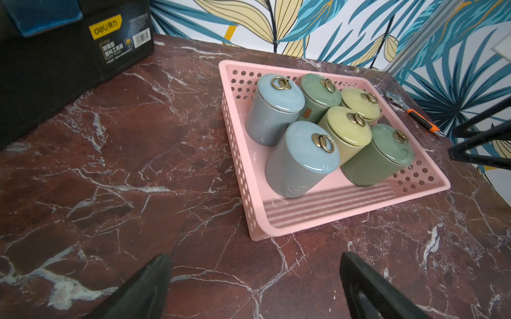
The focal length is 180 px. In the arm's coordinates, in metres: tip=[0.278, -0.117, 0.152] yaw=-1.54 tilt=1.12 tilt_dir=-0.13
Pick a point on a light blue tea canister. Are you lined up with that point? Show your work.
Light blue tea canister: at (279, 100)
Going straight down, the gripper lands at: (216, 279)
Gap right in the image ≈ 0.052 m
Gap up in the image ≈ 0.201 m
Image right, in the arm's axes = (cos(yaw), sin(yaw)) = (cos(-1.54), sin(-1.54)) = (0.031, -1.000)
Image up, in the arm's axes = (-sin(yaw), cos(yaw)) = (1.000, 0.031)
Move = gap right × image right + gap up × image up = 0.052 × (0.031, -1.000) + 0.201 × (1.000, 0.031) = (0.203, -0.046) m
New position = tip + move = (0.278, -0.117) + (0.203, -0.046) = (0.481, -0.163) m
Distance to move = √(0.203² + (-0.046)²) = 0.208 m
Lined up (within 0.02 m)? 0.208 ≥ 0.02, so no
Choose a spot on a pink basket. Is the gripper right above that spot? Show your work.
Pink basket: at (277, 216)
Going straight down, the gripper lands at: (216, 279)
Gap right in the image ≈ 0.079 m
Gap up in the image ≈ 0.075 m
Image right, in the arm's axes = (cos(yaw), sin(yaw)) = (cos(-1.54), sin(-1.54)) = (0.031, -1.000)
Image up, in the arm's axes = (-sin(yaw), cos(yaw)) = (1.000, 0.031)
Move = gap right × image right + gap up × image up = 0.079 × (0.031, -1.000) + 0.075 × (1.000, 0.031) = (0.077, -0.077) m
New position = tip + move = (0.278, -0.117) + (0.077, -0.077) = (0.355, -0.194) m
Distance to move = √(0.077² + (-0.077)²) = 0.109 m
Lined up (within 0.02 m)? 0.109 ≥ 0.02, so no
